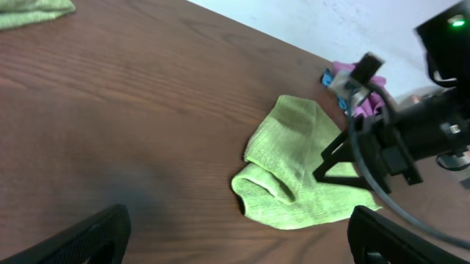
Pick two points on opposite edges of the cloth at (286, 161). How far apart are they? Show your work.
Physical size ~ 18.4 cm
Edge pixels: (265, 119), (318, 223)
Apparent size = sqrt((318 - 265)**2 + (223 - 119)**2) = 117 px
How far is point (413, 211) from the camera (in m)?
0.51
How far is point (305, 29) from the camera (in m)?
0.75
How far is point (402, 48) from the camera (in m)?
0.93
